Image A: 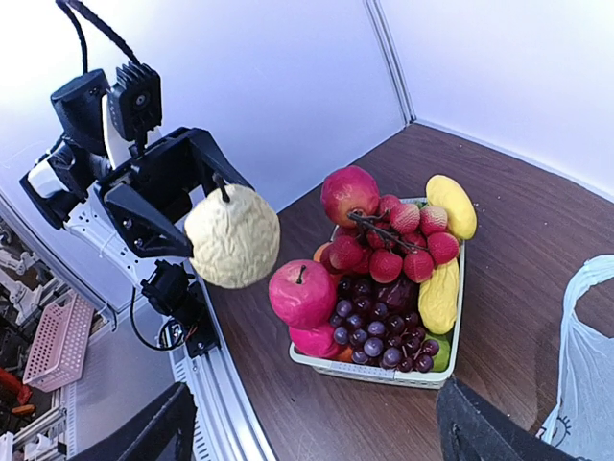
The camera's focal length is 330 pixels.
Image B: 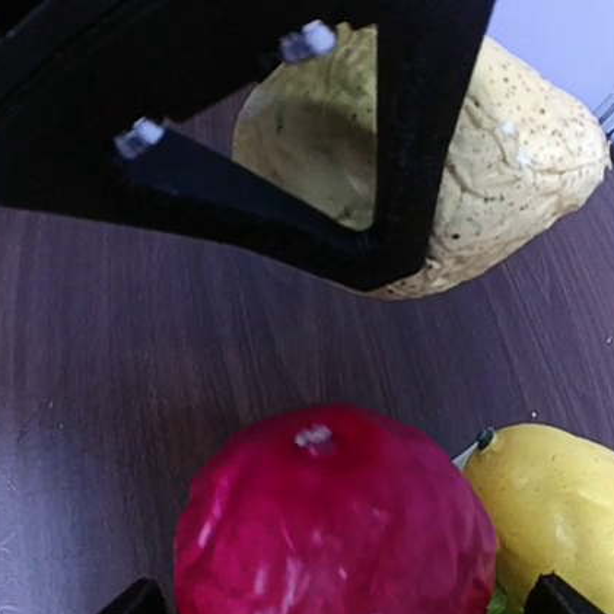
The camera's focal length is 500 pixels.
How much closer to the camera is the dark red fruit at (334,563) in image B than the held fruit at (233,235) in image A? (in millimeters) 119
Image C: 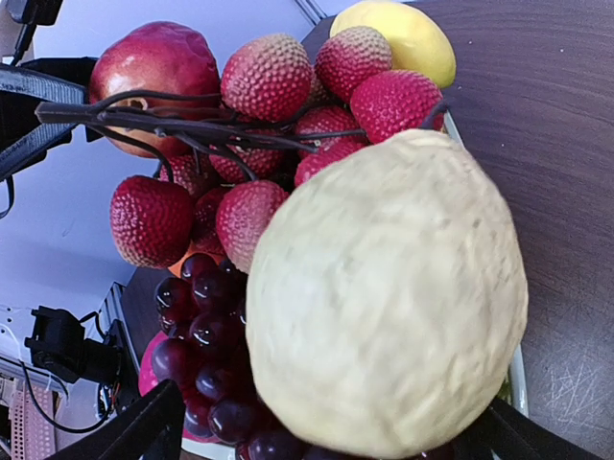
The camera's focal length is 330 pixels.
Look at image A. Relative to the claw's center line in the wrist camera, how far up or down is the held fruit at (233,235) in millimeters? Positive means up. 4
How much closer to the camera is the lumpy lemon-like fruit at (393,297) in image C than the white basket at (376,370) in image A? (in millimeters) 287
